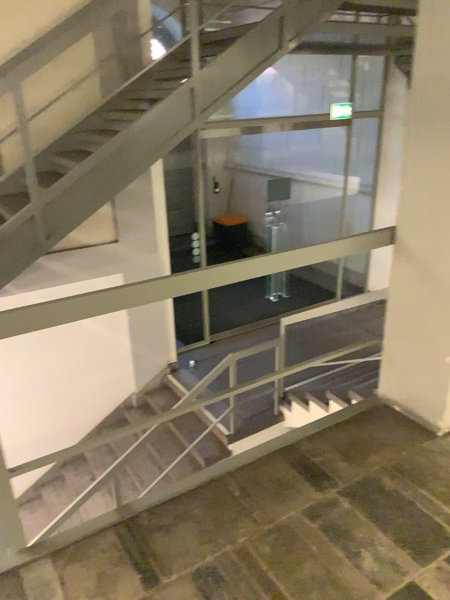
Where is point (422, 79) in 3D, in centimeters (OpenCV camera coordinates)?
(79, -85, 199)

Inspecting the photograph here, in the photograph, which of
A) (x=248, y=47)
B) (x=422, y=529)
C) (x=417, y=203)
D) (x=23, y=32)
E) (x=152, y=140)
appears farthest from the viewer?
(x=23, y=32)

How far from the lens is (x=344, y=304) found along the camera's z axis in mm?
4137

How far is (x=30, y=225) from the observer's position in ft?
11.5

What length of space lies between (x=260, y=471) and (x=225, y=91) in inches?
117

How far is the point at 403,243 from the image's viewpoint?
2.25 meters

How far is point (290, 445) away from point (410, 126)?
4.79ft

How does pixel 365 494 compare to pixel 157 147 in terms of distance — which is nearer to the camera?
pixel 365 494

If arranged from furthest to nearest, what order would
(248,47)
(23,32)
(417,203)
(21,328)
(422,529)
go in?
(23,32), (248,47), (417,203), (422,529), (21,328)

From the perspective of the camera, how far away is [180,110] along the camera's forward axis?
12.5 feet

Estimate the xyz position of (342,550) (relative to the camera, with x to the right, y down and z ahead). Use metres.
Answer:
(0.41, 0.89, 1.73)

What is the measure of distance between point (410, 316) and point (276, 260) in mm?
769

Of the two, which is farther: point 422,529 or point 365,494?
point 365,494

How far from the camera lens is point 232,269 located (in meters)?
1.90

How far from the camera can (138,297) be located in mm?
1629

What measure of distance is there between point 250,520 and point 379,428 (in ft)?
2.65

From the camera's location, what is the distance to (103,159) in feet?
11.8

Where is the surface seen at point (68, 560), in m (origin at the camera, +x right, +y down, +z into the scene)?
(-0.54, 0.92, 1.73)

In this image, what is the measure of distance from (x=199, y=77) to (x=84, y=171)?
116cm

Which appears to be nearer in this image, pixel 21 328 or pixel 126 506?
pixel 21 328

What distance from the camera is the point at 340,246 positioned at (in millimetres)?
2092

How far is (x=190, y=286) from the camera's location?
5.60ft

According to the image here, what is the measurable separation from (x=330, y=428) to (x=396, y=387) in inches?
15.6
